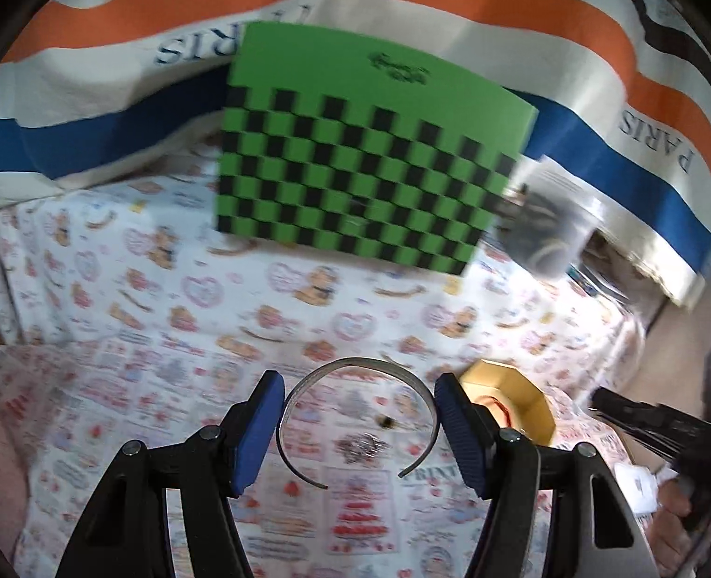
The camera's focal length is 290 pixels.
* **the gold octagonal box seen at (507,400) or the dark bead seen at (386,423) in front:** The dark bead.
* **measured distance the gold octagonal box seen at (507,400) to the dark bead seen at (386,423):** 16.2 centimetres.
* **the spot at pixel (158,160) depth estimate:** 22.5 centimetres.
